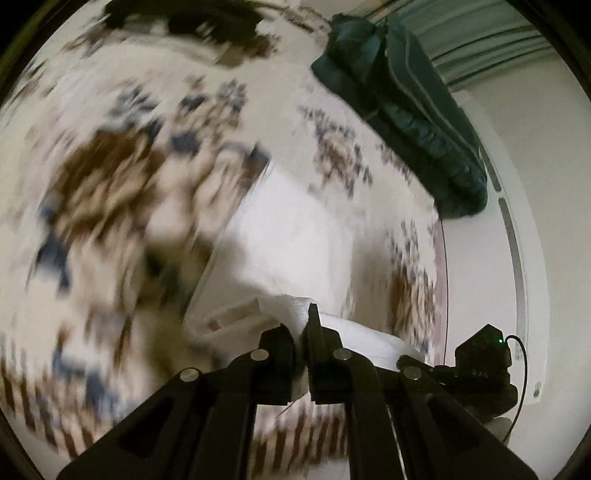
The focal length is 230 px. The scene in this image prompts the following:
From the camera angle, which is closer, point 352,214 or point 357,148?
point 352,214

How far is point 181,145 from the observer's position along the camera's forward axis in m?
0.245

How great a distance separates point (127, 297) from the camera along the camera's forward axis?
178 mm

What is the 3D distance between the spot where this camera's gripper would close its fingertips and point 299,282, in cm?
17.4

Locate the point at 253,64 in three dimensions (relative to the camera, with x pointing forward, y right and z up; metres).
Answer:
(0.354, -0.093, 0.394)

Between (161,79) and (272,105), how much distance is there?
212 mm

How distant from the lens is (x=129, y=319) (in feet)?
0.570

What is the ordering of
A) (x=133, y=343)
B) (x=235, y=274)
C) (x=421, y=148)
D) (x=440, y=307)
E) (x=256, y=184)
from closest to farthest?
(x=133, y=343)
(x=235, y=274)
(x=256, y=184)
(x=421, y=148)
(x=440, y=307)

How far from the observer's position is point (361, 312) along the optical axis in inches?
15.26

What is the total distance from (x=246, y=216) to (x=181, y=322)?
0.483 ft

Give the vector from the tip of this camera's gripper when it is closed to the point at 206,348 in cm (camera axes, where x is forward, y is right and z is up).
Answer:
(8.8, -9.9, -7.3)

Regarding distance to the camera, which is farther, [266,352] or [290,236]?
[290,236]

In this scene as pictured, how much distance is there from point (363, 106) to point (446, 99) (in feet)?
0.919

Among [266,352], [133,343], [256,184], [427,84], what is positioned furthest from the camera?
[427,84]

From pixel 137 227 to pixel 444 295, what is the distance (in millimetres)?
933

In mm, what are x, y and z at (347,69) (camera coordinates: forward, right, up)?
(449, 131, 477)

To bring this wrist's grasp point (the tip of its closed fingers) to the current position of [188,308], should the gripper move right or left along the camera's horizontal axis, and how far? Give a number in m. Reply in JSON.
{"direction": "left", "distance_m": 0.117}

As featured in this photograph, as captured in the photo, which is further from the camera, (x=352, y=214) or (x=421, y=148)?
(x=421, y=148)

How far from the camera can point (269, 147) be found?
33.7 centimetres

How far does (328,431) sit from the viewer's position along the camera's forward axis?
281 millimetres

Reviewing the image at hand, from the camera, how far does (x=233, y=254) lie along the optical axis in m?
0.257

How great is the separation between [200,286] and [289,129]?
31.2 cm

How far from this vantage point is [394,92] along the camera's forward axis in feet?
1.507

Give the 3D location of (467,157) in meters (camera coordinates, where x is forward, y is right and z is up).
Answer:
(0.563, 0.580, 0.318)

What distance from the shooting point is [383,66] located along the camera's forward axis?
0.404 metres

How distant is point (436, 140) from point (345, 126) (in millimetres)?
301

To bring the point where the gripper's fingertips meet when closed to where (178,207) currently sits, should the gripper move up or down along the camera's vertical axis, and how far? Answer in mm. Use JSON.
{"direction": "up", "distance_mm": 84}
